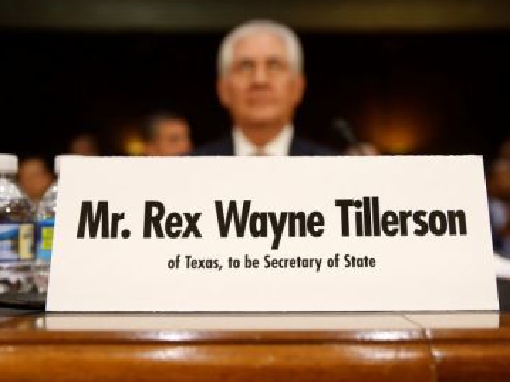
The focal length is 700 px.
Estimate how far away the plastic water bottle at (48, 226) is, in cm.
89.6
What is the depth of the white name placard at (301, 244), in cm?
60.0
